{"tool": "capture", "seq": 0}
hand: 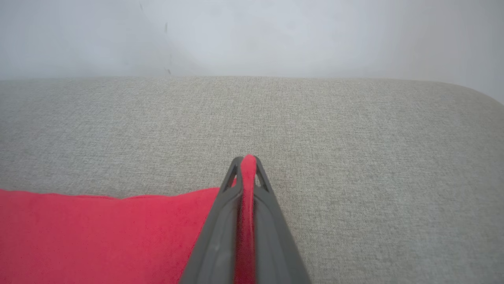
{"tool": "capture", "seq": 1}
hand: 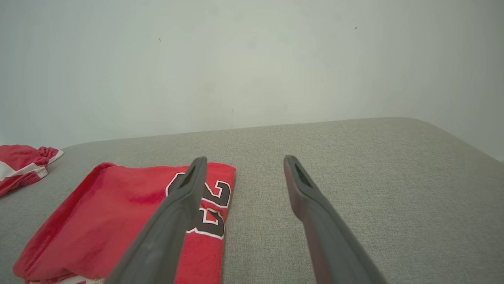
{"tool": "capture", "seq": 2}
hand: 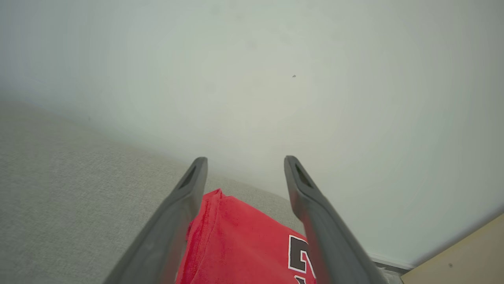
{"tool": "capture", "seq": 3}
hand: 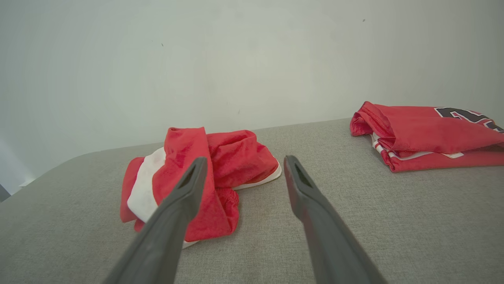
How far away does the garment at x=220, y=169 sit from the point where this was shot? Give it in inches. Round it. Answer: Depth: 9 inches.
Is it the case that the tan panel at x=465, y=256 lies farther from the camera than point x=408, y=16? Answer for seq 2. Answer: yes
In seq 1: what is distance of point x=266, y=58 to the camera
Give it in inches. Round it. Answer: About 23 inches from the camera.
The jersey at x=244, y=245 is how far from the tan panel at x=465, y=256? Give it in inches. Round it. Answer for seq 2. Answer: I get 34 inches.
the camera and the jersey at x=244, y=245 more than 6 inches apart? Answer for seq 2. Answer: yes
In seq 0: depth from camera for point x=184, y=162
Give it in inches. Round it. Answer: Maybe 6 inches.
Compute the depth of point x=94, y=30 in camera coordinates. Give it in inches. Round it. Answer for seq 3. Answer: 23 inches, roughly.
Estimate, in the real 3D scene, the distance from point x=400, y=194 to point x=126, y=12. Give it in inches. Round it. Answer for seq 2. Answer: 33 inches or so.
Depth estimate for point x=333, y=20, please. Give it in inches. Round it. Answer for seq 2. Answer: 14 inches from the camera.
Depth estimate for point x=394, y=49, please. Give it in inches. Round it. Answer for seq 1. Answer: About 21 inches.
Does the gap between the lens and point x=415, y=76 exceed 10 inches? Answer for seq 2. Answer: yes
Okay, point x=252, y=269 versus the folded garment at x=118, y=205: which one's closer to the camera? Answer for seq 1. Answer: It looks like point x=252, y=269 is nearer.
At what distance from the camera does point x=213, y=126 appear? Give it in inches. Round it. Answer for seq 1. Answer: The depth is 28 inches.
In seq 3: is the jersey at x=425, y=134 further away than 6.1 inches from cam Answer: yes
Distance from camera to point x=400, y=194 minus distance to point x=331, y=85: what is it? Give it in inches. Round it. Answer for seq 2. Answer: It's 7 inches deeper.
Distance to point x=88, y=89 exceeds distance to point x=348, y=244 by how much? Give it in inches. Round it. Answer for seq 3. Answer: 24 inches, approximately.
